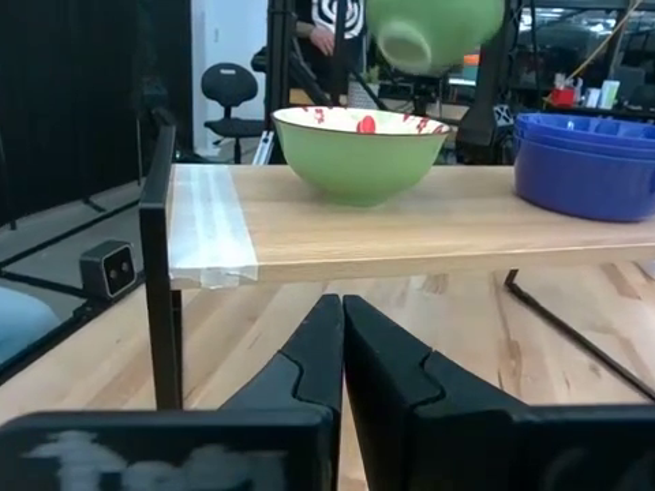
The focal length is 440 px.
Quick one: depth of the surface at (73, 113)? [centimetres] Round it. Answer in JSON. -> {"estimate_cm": 253}
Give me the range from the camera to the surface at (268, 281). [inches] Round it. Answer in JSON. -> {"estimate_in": 9}
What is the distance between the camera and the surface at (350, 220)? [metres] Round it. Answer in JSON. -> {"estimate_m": 0.28}
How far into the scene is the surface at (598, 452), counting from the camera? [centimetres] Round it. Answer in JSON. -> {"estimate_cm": 4}
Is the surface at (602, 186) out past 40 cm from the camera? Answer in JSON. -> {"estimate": false}
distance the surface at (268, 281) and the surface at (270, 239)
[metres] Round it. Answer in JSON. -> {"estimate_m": 0.03}
